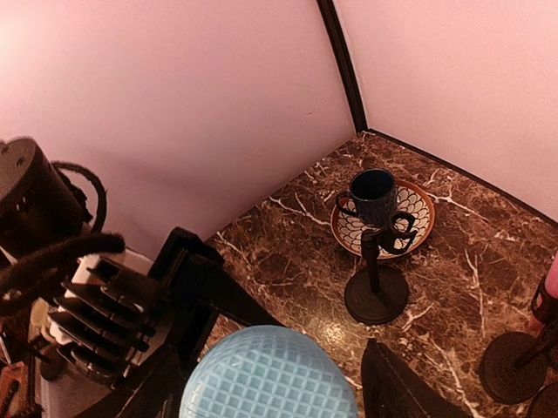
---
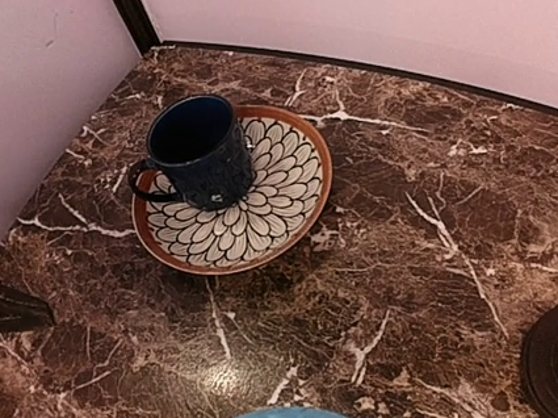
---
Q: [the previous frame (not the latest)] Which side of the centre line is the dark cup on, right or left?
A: right
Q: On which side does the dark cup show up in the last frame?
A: left
